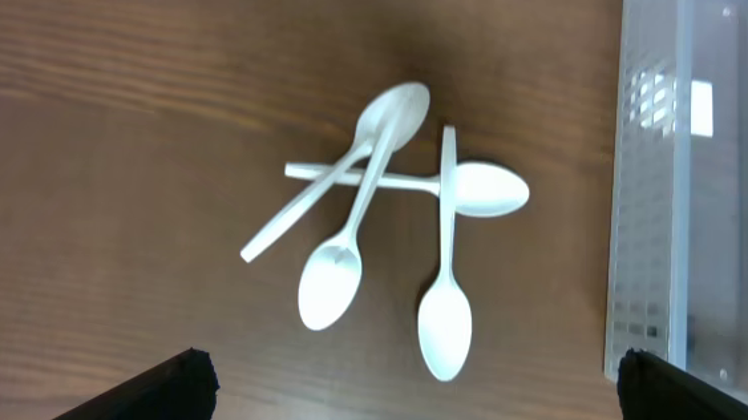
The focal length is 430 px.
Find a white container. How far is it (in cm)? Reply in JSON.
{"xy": [720, 302], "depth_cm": 31.5}
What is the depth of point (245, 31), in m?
0.31
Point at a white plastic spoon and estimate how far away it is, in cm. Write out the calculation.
Pixel: (331, 278)
Opposite edges: (311, 329), (393, 118)
Span in the image = sqrt((393 - 311)**2 + (329 - 118)**2) = 226 px
Physical span ~ 15.2 cm
Distance = focal length * physical span / span in the image = 430 * 15.2 / 226 = 28.9 cm
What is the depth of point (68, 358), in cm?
26.7
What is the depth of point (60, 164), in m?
0.28
